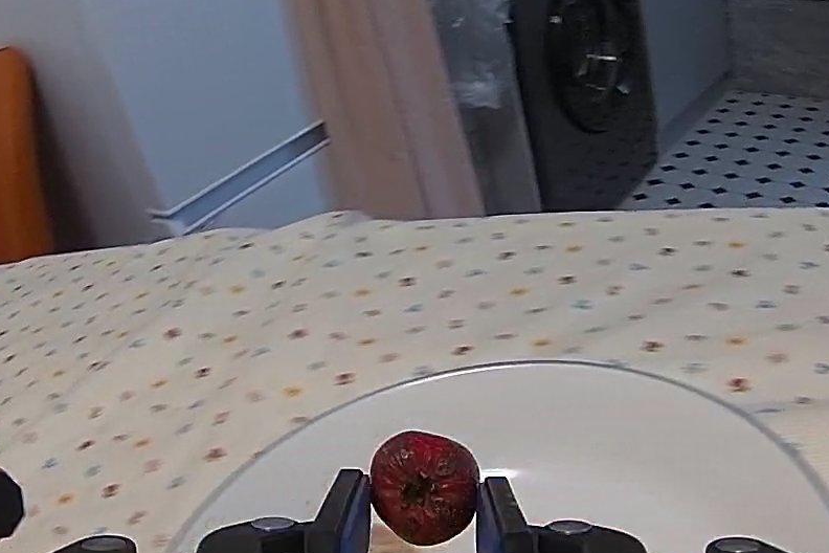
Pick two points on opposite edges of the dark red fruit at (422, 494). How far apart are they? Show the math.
Physical size: about 2.1 cm
Edge pixels: (417, 545), (429, 432)
Size in pixels = sqrt((429 - 417)^2 + (545 - 432)^2) = 114 px
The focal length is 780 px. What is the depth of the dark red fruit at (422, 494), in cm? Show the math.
Distance from the camera = focal length * physical size / size in pixels = 780 * 2.1 / 114 = 14.4 cm
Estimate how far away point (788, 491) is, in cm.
20.6
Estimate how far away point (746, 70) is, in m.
2.48
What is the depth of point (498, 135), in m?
1.59
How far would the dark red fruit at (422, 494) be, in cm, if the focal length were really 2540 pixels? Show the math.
Distance from the camera = focal length * physical size / size in pixels = 2540 * 2.1 / 114 = 46.8 cm
